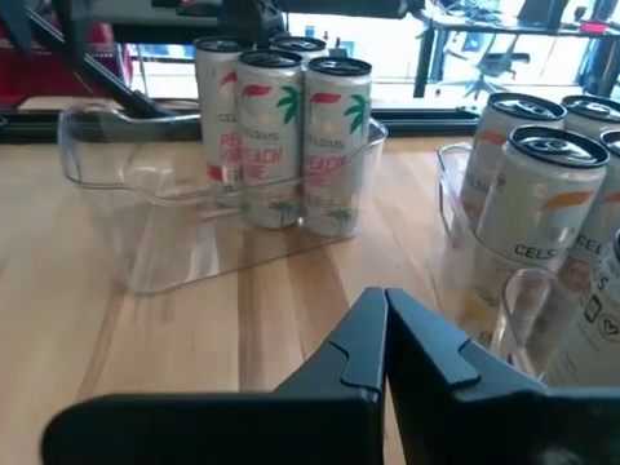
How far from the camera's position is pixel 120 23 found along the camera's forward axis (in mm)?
1032

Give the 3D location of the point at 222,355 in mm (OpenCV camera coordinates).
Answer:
(-61, 88, 305)

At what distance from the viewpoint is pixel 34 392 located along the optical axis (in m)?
0.282

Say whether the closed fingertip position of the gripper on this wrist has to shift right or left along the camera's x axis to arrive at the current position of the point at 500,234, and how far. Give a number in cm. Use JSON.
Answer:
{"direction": "right", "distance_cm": 9.1}

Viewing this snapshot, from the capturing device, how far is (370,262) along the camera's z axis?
0.393 meters

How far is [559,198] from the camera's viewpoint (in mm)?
209

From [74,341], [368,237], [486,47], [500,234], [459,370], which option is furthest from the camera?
[486,47]

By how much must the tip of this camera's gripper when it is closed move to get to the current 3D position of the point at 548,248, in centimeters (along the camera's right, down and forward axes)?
(11.5, -0.9, 11.9)

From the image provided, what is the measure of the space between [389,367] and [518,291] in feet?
0.564

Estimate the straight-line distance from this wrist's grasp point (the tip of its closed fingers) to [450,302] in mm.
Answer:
267

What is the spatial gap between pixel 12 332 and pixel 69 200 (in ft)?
0.608

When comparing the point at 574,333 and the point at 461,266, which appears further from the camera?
the point at 461,266

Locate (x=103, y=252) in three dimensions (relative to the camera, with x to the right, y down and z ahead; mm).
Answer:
(-186, 18, 399)

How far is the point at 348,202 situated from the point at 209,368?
18.3 centimetres

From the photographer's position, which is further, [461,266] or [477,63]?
[477,63]

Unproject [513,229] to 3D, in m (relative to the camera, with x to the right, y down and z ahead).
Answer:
(0.116, -0.002, 0.229)

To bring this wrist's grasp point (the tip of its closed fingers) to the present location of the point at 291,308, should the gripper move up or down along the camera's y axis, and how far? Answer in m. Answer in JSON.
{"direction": "down", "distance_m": 0.043}

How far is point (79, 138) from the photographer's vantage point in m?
0.574

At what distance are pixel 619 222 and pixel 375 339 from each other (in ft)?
0.741

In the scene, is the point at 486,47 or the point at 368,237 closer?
the point at 368,237

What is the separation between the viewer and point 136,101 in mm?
570

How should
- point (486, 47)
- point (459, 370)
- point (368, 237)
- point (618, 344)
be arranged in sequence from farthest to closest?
1. point (486, 47)
2. point (368, 237)
3. point (618, 344)
4. point (459, 370)

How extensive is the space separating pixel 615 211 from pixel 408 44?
309.7 centimetres

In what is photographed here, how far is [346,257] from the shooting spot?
1.313ft

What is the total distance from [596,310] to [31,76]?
2625mm

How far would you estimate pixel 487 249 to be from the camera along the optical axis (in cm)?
24.7

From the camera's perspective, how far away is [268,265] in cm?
38.7
